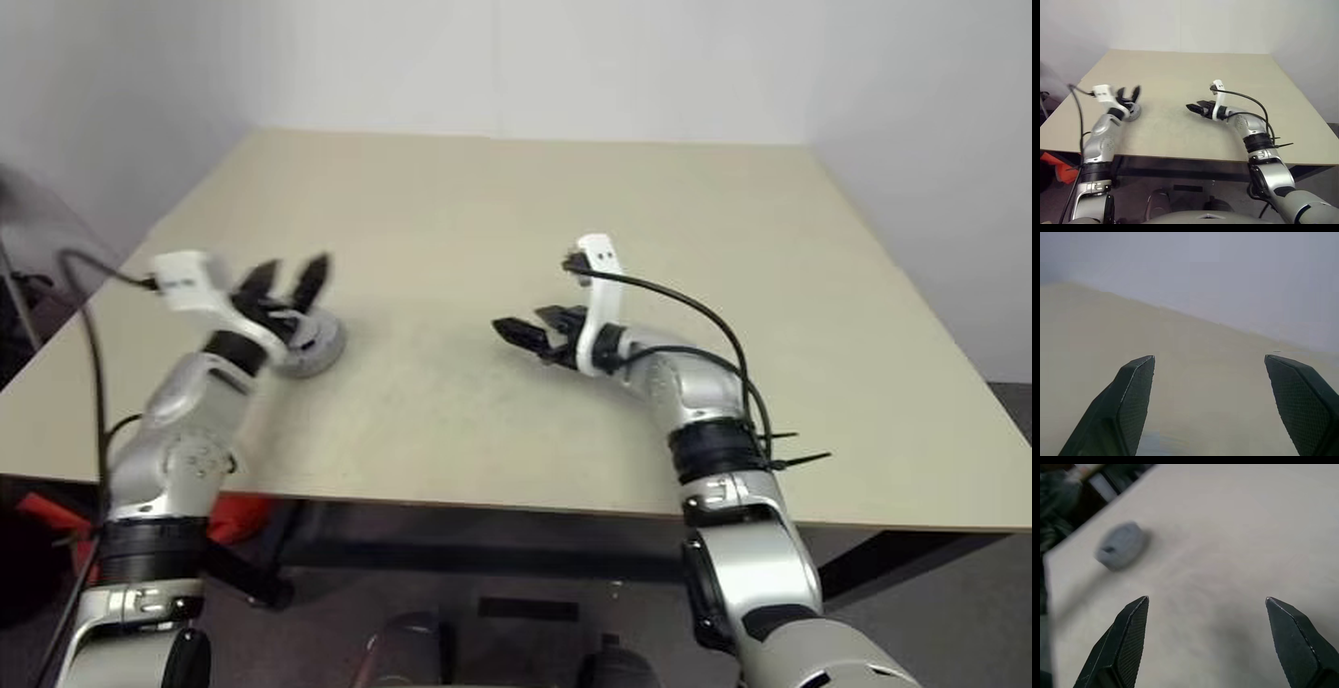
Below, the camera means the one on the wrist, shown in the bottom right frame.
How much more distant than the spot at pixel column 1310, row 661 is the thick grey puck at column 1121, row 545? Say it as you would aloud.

two hundred thirty-five millimetres

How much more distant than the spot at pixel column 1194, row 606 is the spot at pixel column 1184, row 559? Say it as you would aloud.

fifty-four millimetres

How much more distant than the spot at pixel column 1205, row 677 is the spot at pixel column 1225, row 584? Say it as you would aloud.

forty-seven millimetres

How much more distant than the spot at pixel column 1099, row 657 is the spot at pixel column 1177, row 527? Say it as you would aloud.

two hundred twenty-eight millimetres

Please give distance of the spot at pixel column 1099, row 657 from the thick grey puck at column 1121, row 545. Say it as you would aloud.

two hundred sixty millimetres

